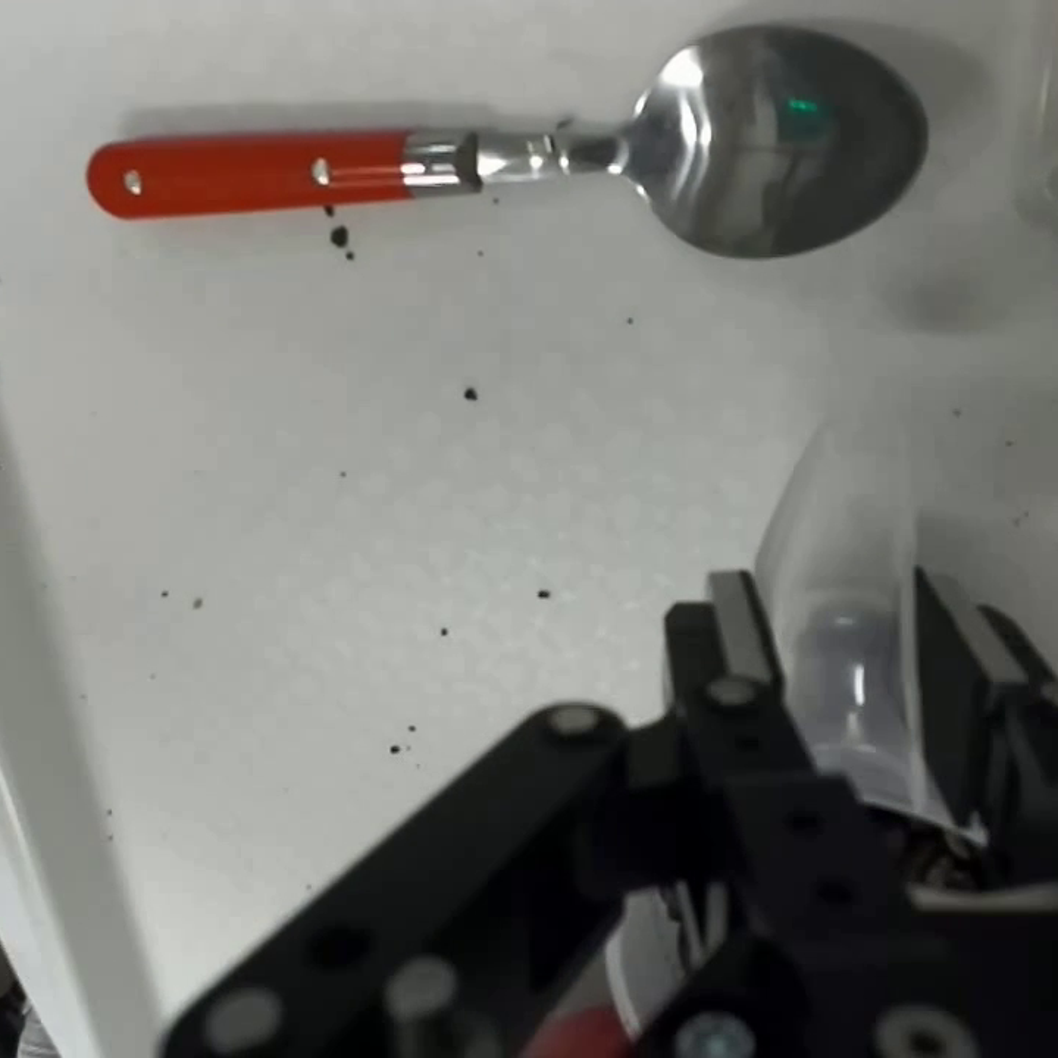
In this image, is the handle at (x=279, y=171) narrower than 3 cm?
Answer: Yes.
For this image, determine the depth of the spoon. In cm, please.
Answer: 18.9 cm.
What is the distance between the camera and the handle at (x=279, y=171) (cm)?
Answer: 23.2 cm.
